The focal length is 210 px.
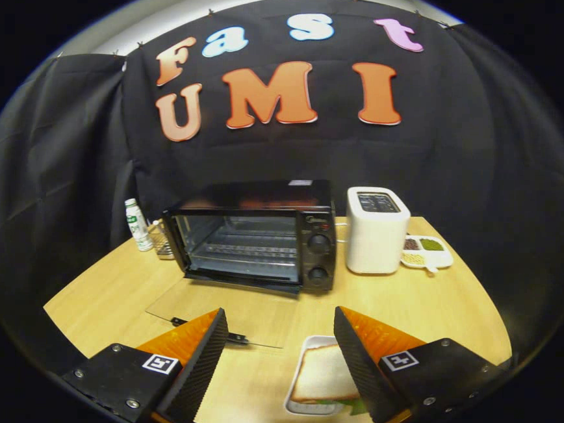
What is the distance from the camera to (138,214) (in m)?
0.54

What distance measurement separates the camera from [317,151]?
0.71 metres

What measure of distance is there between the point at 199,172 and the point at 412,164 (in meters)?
0.85

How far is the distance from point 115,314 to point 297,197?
50.2cm

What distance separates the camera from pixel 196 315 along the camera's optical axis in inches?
13.00

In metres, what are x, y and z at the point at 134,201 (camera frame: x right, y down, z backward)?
(-0.447, -0.045, -0.537)

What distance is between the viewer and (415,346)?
7.2 cm

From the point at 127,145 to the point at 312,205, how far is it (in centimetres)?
113.0

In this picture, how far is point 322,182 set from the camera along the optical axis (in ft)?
1.56

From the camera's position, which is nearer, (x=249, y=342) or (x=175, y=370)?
(x=175, y=370)

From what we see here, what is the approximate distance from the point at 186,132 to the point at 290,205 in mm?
756

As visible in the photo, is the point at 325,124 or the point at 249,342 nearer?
the point at 249,342

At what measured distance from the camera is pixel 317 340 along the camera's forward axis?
22.5 centimetres

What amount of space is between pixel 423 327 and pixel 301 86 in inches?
32.71

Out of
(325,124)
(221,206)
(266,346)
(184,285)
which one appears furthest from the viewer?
(325,124)

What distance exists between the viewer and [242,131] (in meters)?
0.75

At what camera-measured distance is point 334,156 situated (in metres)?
0.70

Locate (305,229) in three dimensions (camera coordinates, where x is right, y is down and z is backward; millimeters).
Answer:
(35, 31, -312)

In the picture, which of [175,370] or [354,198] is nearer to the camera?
[175,370]

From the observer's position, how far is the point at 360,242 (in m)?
0.38

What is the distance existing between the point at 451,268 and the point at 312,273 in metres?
0.33

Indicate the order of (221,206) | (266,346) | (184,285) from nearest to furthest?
1. (266,346)
2. (221,206)
3. (184,285)

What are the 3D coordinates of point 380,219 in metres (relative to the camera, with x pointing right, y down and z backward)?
(0.174, 0.015, -0.348)
